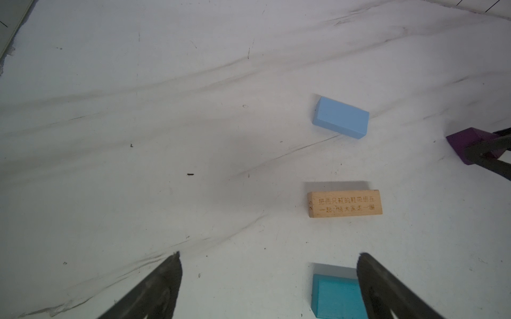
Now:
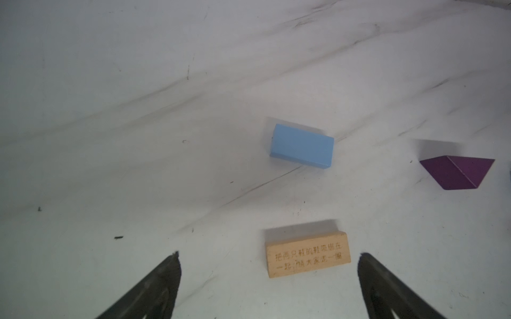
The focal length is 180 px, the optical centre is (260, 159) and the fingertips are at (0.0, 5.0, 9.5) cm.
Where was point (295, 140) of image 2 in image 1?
[337, 111]
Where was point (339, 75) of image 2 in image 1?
[372, 66]
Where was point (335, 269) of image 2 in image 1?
[368, 220]
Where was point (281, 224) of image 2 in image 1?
[321, 179]
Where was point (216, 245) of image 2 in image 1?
[267, 190]
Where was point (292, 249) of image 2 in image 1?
[332, 196]
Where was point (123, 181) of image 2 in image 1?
[194, 132]
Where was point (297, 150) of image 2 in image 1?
[338, 119]
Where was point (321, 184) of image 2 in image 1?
[356, 151]
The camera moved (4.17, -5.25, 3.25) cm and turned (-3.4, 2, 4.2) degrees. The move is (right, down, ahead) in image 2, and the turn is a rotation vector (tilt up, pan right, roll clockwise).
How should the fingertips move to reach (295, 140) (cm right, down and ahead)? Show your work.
Match in image 1: (337, 111)
Lens distortion: small
With the camera's turn undone = (337, 111) rotated by (3.4, -2, -4.2) degrees = (327, 95)
Parallax in y = 95 - 140 = -45 px
Pixels from centre = 95 - 159 = -64 px
Depth = (focal length · move down - pixels from centre · move ahead) / parallax = (180 · (-5.25) - (-64) · 3.25) / (-45) = (-945 - (-208)) / (-45) = -737 / (-45) = 16.4 cm
Right of the camera = (x - centre x) · depth / focal length = (295 - 260) · 16.4 / 180 = 3.2 cm
Down from the camera = (y - centre y) · depth / focal length = (140 - 159) · 16.4 / 180 = -1.7 cm
Offset = (right, down, depth) - fingertips = (3.2, -1.7, 16.4) - (0.0, 5.0, 9.5) = (3.2, -6.7, 6.9) cm
Between the fingers? no
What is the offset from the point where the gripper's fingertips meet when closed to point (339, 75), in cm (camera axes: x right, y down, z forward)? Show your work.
Match in image 1: (372, 66)
Lens distortion: small
With the camera's turn undone = (372, 66) rotated by (3.4, -2, -4.2) degrees = (360, 46)
Parallax in y = 46 - 75 = -29 px
Pixels from centre = 46 - 159 = -113 px
Depth = (focal length · move down - pixels from centre · move ahead) / parallax = (180 · (-5.25) - (-113) · 3.25) / (-29) = (-945 - (-367.25)) / (-29) = -577.75 / (-29) = 19.9 cm
Right of the camera ≈ 8.8 cm
Down from the camera ≈ -8.6 cm
Offset = (right, down, depth) - fingertips = (8.8, -8.6, 19.9) - (0.0, 5.0, 9.5) = (8.8, -13.6, 10.4) cm
Between the fingers? no
